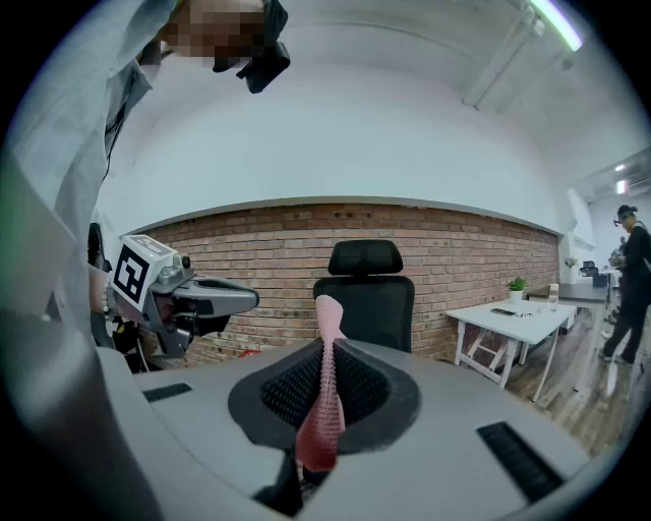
I want to know how far the spot at (355, 130) is from the camera.
[A] 85 cm [B] 45 cm
[A] 85 cm
How far away from the viewer does the spot at (312, 125) sit?
[A] 84 cm [B] 126 cm
[A] 84 cm
Out of the spot at (215, 242) and the spot at (371, 168), which one is the farther away?
[A] the spot at (215, 242) [B] the spot at (371, 168)
[A] the spot at (215, 242)
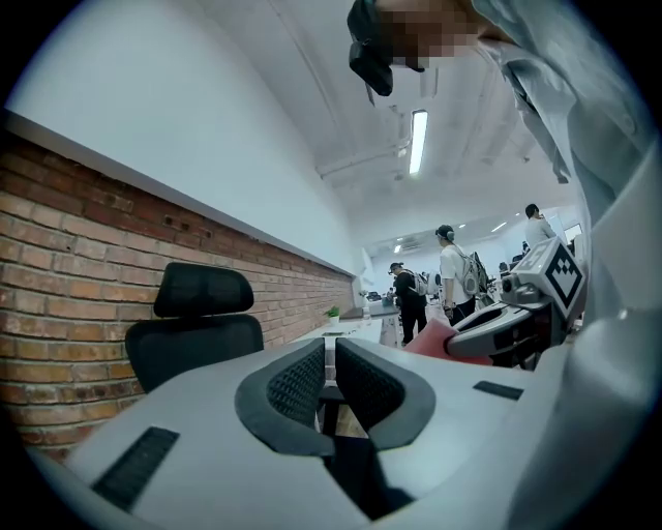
I want to know how far the spot at (296, 292) is from the camera.
[A] 80 cm [B] 223 cm [C] 133 cm
[C] 133 cm
How far away from the viewer does the spot at (206, 196) sit?
[A] 32 cm [B] 52 cm
[B] 52 cm
Out of the spot at (286, 261) and the spot at (199, 349), which one is the farther away?
[A] the spot at (286, 261) [B] the spot at (199, 349)
[A] the spot at (286, 261)
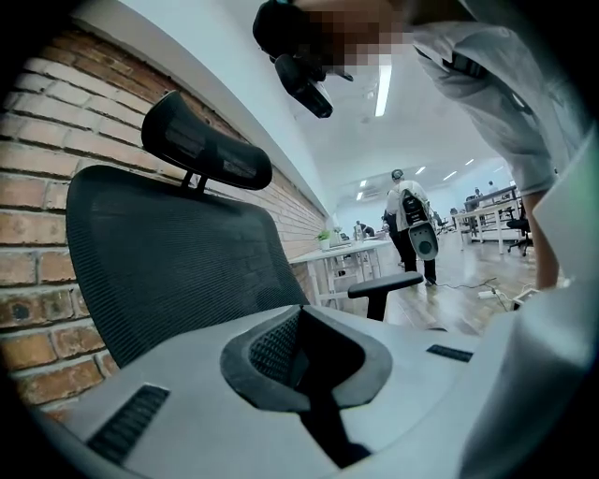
I want to know how far the spot at (185, 166) is from the camera.
[A] 7 cm [B] 14 cm [C] 26 cm [D] 49 cm
[C] 26 cm
How far away from the viewer does the spot at (297, 294) sit?
[A] 90 cm [B] 14 cm [C] 48 cm [D] 26 cm
[C] 48 cm
Out of the spot at (378, 286) and the spot at (189, 165), which one is the farther away?
[A] the spot at (189, 165) [B] the spot at (378, 286)
[B] the spot at (378, 286)
